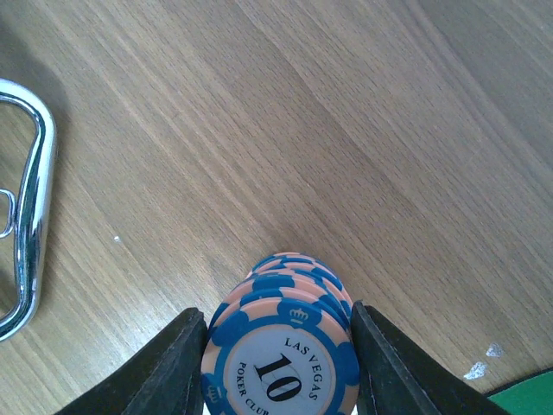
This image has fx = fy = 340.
depth of pixel (48, 307) 14.2 centimetres
How far is pixel (91, 328) from where the picture was taken? 14.1 centimetres
Determine whether pixel (502, 303) is located at a distance greater than 30 centimetres from the camera. Answer yes or no. no
